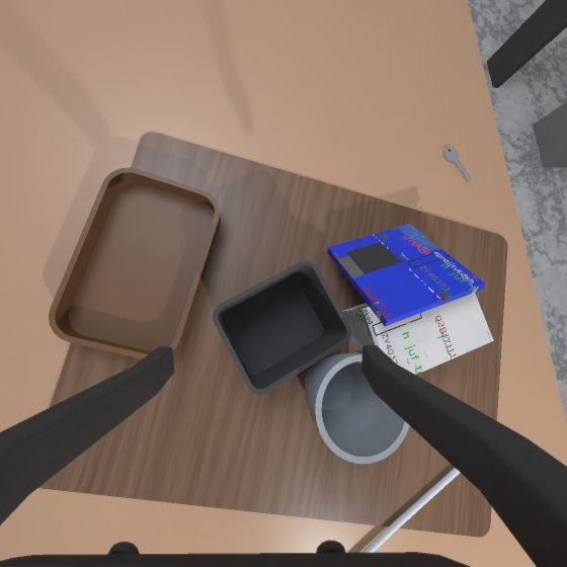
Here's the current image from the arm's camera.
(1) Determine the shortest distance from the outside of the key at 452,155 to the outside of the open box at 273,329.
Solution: 24.9 cm
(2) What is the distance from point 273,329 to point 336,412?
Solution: 9.9 cm
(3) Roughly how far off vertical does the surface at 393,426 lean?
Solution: 3°
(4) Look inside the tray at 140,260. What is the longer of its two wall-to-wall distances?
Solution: 15.1 cm
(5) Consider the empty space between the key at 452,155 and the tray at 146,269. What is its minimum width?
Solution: 29.0 cm
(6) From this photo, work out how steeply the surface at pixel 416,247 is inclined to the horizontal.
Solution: 38°
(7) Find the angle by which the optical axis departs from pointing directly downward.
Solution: 13°
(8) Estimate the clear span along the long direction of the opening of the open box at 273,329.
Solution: 8.6 cm
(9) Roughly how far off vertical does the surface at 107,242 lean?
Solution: 90°
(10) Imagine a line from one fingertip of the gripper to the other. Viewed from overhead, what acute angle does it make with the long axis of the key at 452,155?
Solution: 55°
